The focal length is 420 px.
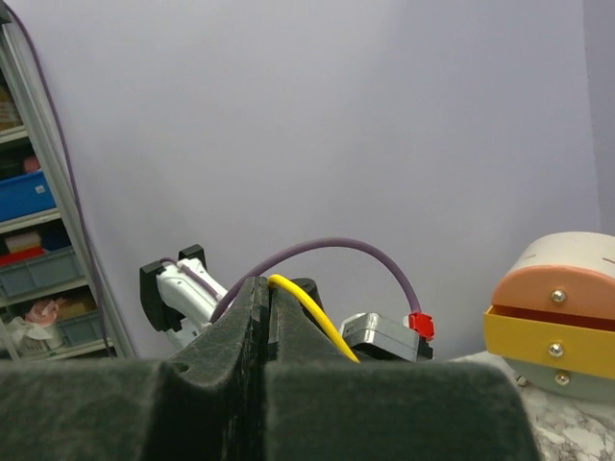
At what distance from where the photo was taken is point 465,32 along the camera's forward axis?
783 millimetres

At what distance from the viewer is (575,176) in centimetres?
87.9

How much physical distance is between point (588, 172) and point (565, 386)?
44.3 cm

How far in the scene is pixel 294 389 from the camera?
3.2 cm

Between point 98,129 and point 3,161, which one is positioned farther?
point 3,161

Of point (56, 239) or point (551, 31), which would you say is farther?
point (56, 239)

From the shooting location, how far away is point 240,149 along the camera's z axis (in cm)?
79.1

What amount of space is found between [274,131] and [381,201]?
0.832 feet

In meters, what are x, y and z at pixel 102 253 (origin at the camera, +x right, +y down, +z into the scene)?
(-0.410, 0.045, 0.811)

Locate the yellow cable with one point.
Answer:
(324,318)

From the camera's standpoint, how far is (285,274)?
2.839 feet

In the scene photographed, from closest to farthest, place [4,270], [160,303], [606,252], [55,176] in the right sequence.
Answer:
[160,303] → [606,252] → [55,176] → [4,270]

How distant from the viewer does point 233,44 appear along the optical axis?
2.442 feet

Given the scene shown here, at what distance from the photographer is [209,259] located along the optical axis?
0.840m

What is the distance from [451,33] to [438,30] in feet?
0.081

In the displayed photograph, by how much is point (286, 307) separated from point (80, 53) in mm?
802

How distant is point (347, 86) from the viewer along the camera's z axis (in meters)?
0.785

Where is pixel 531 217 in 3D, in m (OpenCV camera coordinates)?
(0.469, -0.027, 0.892)
